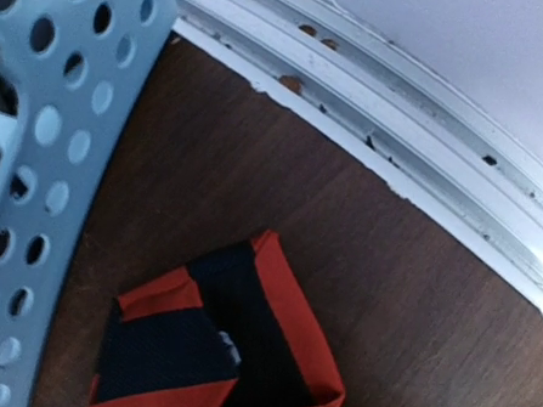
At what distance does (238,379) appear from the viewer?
0.103 meters

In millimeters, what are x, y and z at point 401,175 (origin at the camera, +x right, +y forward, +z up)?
(45, 138, 10)

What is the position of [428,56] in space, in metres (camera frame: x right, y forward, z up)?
(0.068, 0.165, 0.065)

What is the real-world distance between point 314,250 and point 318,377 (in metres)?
0.034

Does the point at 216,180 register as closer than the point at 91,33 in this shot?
No

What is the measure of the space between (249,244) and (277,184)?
1.9 centimetres

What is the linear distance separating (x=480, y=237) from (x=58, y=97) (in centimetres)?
13.7

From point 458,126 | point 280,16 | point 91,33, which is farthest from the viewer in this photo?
point 280,16

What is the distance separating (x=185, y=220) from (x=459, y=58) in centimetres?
12.6

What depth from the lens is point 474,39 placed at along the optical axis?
13.6 centimetres

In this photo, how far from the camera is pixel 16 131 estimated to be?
7.3 centimetres

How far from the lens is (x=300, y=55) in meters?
0.144

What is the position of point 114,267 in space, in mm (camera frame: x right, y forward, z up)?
(-46, 115, -19)

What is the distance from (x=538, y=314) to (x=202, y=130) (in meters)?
0.115

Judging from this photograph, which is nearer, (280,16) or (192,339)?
(192,339)

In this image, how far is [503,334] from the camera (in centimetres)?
10.1

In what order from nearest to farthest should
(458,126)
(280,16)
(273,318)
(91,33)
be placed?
(91,33) < (273,318) < (458,126) < (280,16)

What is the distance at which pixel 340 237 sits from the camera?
11.1cm

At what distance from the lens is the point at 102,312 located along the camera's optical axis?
0.113 m

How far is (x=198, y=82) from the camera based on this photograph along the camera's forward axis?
0.409 feet

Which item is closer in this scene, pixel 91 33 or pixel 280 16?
pixel 91 33

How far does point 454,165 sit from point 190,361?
105 millimetres

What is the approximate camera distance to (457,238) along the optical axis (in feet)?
0.352
